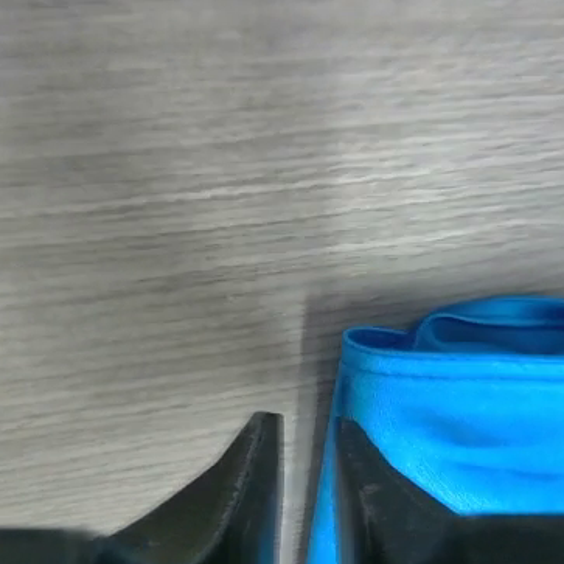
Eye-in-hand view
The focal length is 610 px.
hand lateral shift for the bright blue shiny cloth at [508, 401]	49 millimeters to the right
